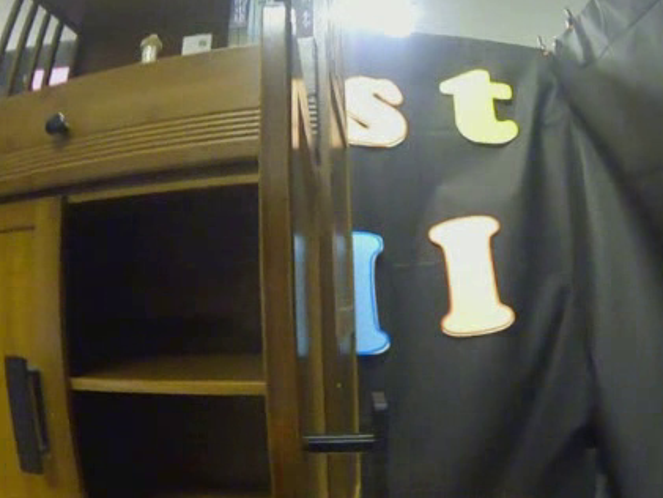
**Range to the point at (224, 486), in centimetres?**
77.8cm

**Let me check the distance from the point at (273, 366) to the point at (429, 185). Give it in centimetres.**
104.2cm

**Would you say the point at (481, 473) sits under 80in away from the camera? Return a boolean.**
true

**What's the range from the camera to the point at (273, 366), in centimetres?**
17.0cm

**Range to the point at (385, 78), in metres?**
1.242m

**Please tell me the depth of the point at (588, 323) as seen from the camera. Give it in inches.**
39.1in

